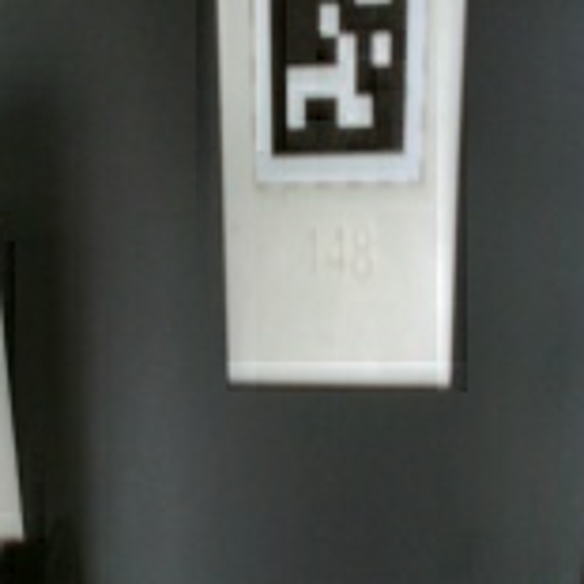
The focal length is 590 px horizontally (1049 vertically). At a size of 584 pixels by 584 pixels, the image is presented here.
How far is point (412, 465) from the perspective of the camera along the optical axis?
13.6 centimetres

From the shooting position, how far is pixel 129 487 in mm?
141

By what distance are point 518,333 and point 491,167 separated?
0.022 m

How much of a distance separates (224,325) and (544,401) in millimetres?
71

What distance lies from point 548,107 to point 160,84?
79mm

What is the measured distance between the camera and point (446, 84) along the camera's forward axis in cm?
8.8

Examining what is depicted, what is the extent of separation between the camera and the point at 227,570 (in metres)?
0.143

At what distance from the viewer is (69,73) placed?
12.5 centimetres

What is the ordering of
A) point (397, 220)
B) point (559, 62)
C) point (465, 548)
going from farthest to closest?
point (465, 548) → point (559, 62) → point (397, 220)

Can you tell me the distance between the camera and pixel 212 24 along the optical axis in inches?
4.76

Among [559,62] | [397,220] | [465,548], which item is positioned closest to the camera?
[397,220]

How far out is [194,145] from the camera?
0.412ft

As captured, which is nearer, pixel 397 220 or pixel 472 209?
pixel 397 220

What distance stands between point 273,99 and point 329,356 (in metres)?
0.025

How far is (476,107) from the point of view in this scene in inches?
4.75

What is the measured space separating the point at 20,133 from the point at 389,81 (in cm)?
8.3

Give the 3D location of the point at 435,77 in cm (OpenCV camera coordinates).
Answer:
(2.1, -1.8, 8.8)

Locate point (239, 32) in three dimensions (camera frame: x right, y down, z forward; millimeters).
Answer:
(-8, -22, 89)

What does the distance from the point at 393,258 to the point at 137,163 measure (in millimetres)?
61

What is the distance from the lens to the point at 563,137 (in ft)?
0.396

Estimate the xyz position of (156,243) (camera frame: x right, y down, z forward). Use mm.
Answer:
(-30, -6, 130)

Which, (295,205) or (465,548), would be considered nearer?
(295,205)
